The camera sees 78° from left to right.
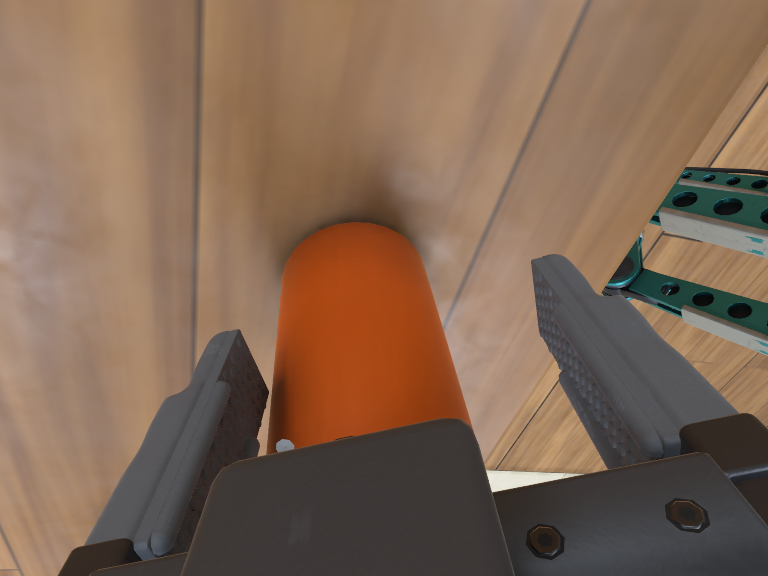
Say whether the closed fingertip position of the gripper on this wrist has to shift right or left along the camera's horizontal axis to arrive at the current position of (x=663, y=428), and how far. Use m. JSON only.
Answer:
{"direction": "right", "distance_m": 0.046}

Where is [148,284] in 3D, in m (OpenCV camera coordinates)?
(-0.111, -0.002, 0.226)

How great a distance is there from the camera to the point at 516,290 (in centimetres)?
25.4

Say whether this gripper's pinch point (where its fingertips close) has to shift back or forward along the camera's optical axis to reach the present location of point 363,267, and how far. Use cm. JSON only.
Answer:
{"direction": "forward", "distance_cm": 2.8}

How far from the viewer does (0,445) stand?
28.6 cm

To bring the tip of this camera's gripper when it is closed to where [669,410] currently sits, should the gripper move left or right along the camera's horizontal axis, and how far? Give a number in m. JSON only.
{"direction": "right", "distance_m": 0.049}

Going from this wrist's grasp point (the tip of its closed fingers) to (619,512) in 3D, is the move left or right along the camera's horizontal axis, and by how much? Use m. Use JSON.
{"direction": "right", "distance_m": 0.028}

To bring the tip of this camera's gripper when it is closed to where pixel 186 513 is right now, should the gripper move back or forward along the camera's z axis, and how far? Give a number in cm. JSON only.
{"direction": "back", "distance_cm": 5.5}

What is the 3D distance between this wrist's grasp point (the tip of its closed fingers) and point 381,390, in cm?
2.5

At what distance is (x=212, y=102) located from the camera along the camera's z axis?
0.583 feet

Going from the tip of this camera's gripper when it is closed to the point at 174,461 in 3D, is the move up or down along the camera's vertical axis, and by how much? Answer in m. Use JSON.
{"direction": "down", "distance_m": 0.025}

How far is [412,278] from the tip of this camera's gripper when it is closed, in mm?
40

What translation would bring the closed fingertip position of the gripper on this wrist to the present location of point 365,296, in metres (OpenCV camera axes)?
(-0.009, -0.011, 0.014)

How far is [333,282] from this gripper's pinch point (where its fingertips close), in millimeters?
35

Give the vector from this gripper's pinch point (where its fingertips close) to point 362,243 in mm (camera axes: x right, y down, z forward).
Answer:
(-11, -32, 41)

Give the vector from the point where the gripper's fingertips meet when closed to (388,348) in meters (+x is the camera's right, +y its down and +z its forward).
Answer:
(-0.001, 0.006, -0.005)

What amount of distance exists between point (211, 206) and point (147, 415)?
152mm

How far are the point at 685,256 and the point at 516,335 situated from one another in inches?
54.44

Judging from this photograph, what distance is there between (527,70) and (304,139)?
0.090 metres

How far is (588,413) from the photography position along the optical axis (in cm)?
11.9
